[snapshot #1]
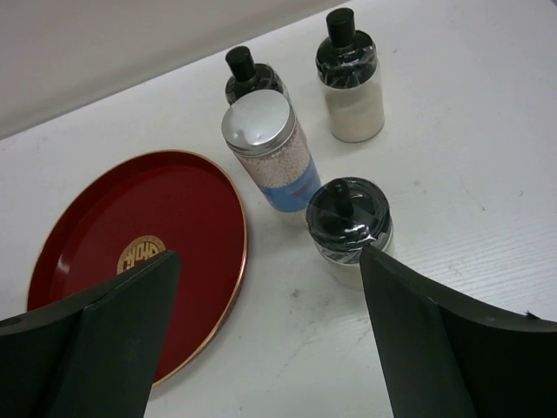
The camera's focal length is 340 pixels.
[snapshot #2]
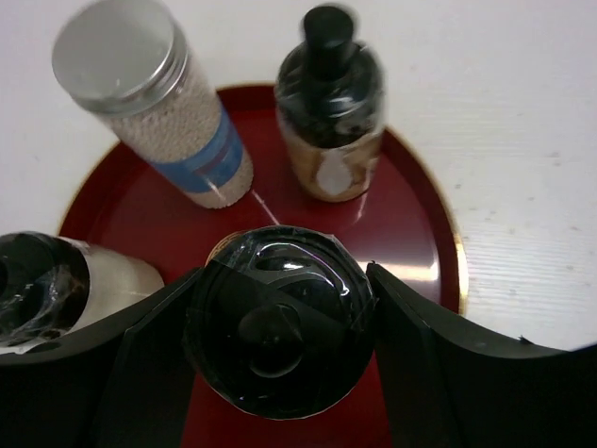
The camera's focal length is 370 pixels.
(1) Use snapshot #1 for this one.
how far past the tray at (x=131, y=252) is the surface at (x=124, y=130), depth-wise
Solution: 12.2 centimeters
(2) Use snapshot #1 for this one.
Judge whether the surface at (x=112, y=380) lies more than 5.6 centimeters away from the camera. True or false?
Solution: true
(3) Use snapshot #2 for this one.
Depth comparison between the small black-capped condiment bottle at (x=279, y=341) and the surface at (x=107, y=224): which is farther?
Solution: the surface at (x=107, y=224)
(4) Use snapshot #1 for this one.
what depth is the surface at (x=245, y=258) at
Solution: 35.9 centimeters
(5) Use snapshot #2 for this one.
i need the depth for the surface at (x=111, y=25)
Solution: 17.0 centimeters
